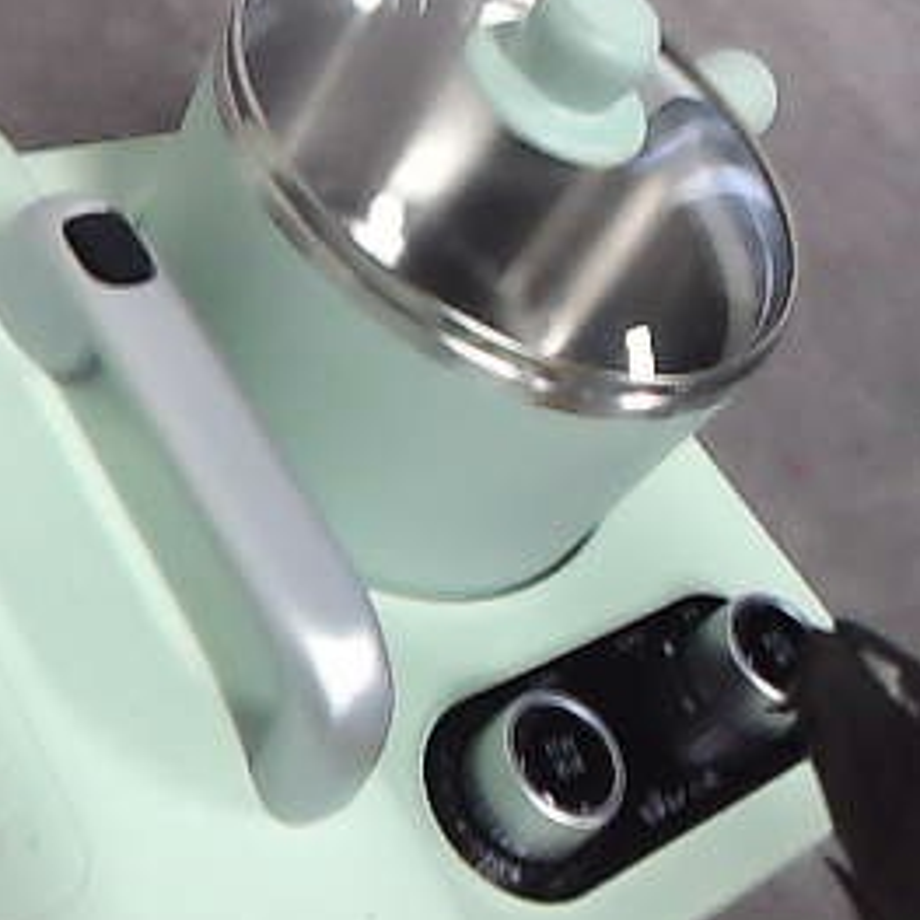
Comparing the knob located at x=543, y=771 and the lid located at x=466, y=124, the physically smaller object is the knob.
The answer for where the knob located at x=543, y=771 is vertically in the image relative to the lid located at x=466, y=124 is down.
